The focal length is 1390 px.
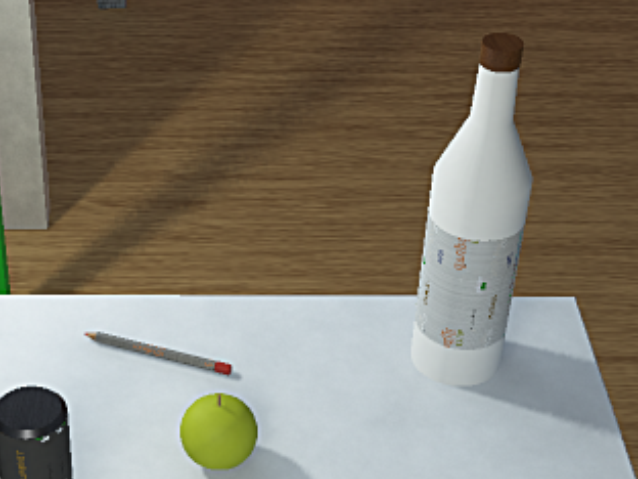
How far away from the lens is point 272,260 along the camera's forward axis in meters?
2.753

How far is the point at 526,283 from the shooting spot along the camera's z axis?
2.736 metres

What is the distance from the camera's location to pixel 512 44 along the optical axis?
3.419 feet

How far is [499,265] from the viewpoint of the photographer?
3.674ft

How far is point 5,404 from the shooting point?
0.941 meters

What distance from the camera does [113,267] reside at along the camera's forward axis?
2709 mm

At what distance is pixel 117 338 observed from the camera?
119.9 centimetres

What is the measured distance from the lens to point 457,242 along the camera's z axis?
1107 mm
